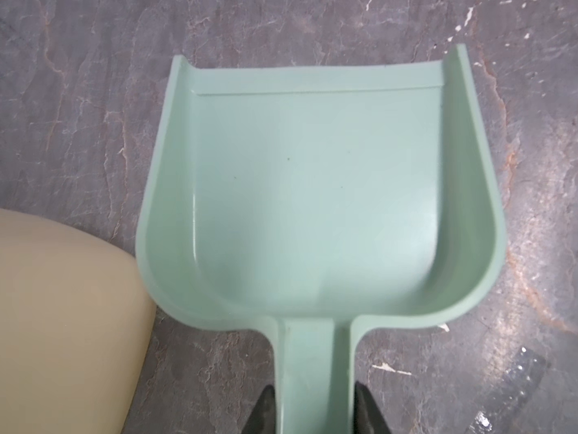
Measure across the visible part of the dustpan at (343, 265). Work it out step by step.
Physical size ≈ 12.9 cm
Endpoints: (141, 273), (504, 260)
Apparent size = √((504 - 141)² + (273 - 260)²) = 363 px
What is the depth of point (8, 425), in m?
0.135
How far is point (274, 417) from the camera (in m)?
0.081
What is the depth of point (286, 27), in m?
0.230
